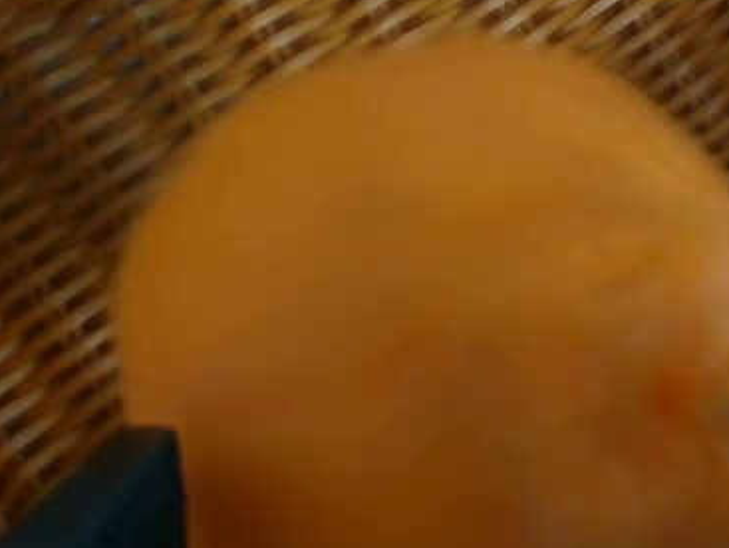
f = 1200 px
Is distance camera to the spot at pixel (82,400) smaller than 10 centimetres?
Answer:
No
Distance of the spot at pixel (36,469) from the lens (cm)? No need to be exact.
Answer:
Roughly 25 centimetres.
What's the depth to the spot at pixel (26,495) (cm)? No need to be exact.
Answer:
The spot at pixel (26,495) sits about 25 centimetres away.
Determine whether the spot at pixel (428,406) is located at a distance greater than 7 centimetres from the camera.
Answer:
Yes
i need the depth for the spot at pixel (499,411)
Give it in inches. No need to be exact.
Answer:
Depth: 5 inches.
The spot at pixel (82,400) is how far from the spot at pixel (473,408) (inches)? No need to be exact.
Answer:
Best guess: 6 inches.
